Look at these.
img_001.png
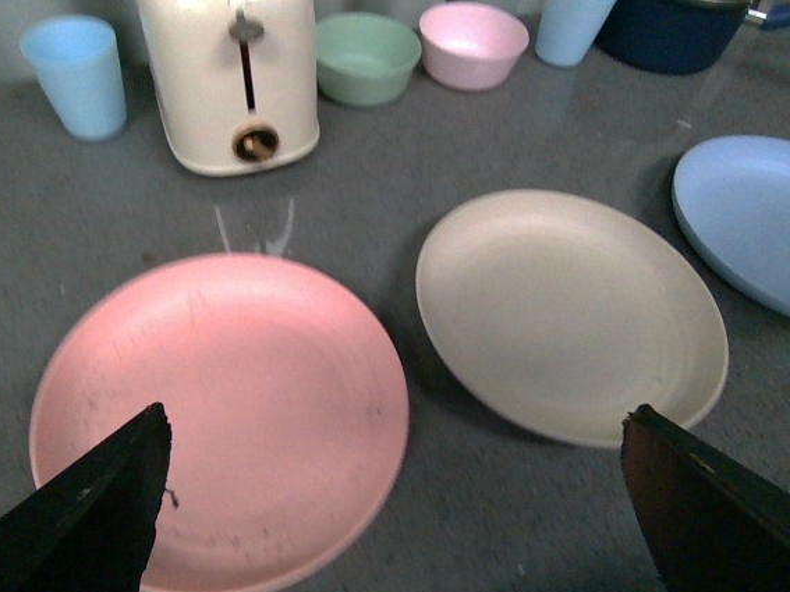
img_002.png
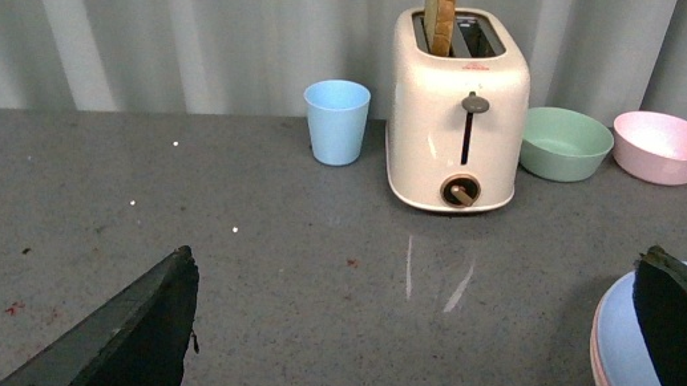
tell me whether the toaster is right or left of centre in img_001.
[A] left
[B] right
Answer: A
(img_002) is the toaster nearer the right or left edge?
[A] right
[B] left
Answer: A
